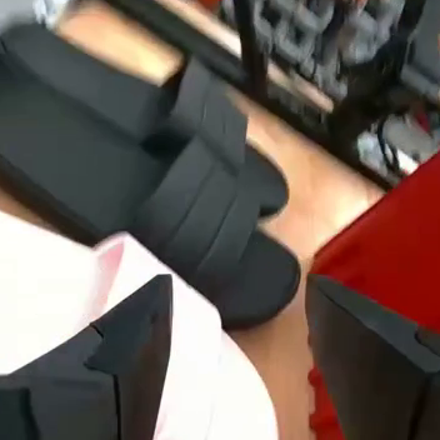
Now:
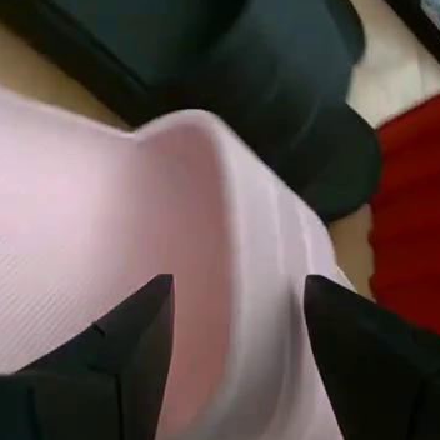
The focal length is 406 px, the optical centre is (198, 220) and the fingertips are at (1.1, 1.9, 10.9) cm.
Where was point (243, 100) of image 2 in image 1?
[165, 237]
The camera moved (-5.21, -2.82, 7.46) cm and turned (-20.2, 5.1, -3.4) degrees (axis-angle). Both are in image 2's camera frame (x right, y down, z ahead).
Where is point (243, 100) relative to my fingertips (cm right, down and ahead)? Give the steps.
Match in image 1: (165, 237)
Lens distortion: small
Without the rotation = (165, 237) rotated by (20.2, -5.1, 3.4) degrees = (129, 86)
Parallax in x = 129 - 243 = -114 px
Pixels from centre = 129 - 198 = -69 px
Depth = (focal length · move right - pixels from centre · move ahead) / parallax = (406 · (-5.21) - (-69) · 7.46) / (-114) = (-2115.26 - (-514.74)) / (-114) = -1600.52 / (-114) = 14.0 cm
Right of the camera = (x - centre x) · depth / focal length = (243 - 198) · 14.0 / 406 = 1.6 cm
Down from the camera = (y - centre y) · depth / focal length = (100 - 220) · 14.0 / 406 = -4.1 cm
Offset = (right, down, depth) - fingertips = (1.6, -4.1, 14.0) - (1.1, 1.9, 10.9) = (0.5, -6.0, 3.1) cm
Between the fingers? no
